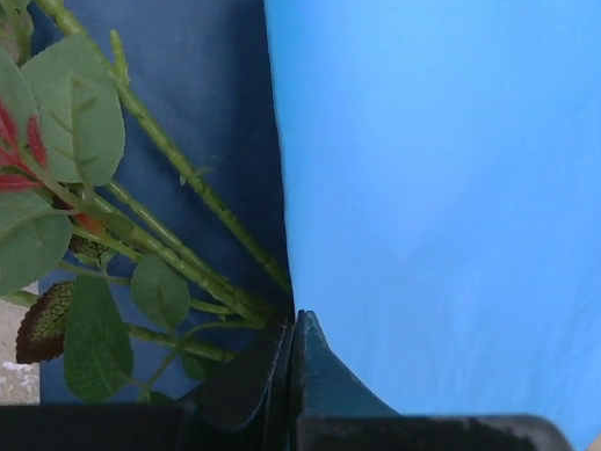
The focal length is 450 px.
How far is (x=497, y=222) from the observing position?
0.694ft

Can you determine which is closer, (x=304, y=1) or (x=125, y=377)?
(x=125, y=377)

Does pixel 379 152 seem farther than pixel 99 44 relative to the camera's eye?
Yes

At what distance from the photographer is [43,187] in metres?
0.120

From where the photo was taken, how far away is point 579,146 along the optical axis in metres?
0.216

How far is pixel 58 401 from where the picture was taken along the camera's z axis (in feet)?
0.575

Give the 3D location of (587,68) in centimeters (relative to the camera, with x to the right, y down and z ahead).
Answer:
(13.5, -7.3, 20.7)

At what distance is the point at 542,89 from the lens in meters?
0.202

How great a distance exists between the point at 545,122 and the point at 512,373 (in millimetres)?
133

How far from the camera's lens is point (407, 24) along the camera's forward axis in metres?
0.178

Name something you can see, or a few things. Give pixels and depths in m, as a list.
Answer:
- green stems [175,164]: 0.162 m
- light blue sheet [465,193]: 0.203 m

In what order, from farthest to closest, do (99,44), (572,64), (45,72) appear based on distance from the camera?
(572,64), (99,44), (45,72)

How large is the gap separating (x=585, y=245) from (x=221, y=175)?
19.3cm

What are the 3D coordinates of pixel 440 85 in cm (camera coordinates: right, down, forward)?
(5.8, -5.8, 18.7)

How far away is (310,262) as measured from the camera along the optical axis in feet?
0.602

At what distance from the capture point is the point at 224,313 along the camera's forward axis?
0.170 metres

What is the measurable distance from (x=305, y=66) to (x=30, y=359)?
0.129 metres

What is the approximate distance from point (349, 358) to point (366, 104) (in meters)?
0.108
